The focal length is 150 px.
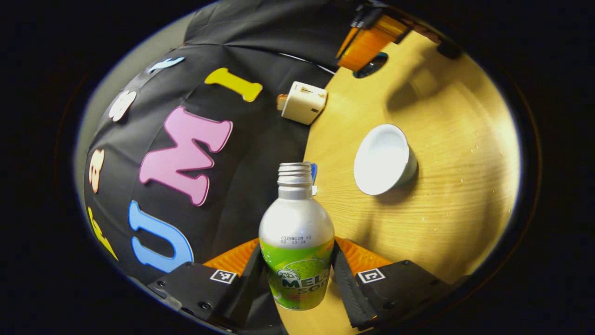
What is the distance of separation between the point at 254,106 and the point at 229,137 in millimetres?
195

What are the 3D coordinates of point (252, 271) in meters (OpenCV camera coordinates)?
(-0.029, 0.076, 0.073)

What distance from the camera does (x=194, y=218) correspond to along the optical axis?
1.226 ft

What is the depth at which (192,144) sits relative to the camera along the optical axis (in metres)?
0.417

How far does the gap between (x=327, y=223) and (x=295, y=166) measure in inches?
1.90

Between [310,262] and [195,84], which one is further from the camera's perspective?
[195,84]

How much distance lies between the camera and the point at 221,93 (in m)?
0.507

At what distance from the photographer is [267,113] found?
1.912ft

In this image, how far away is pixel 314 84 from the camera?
579 millimetres

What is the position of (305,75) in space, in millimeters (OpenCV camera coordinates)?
(38, -486, 555)

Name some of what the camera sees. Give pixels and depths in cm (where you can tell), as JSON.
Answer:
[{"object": "bottle", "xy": [296, 246], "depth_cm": 8.0}, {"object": "cup", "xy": [383, 159]}]

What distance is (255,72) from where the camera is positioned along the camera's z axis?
541mm

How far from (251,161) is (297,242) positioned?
46.9cm

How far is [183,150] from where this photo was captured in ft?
1.312

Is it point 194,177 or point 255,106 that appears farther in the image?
point 255,106

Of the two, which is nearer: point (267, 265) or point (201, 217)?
point (267, 265)

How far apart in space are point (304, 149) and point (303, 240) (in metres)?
0.566

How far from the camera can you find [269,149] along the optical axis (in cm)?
55.5
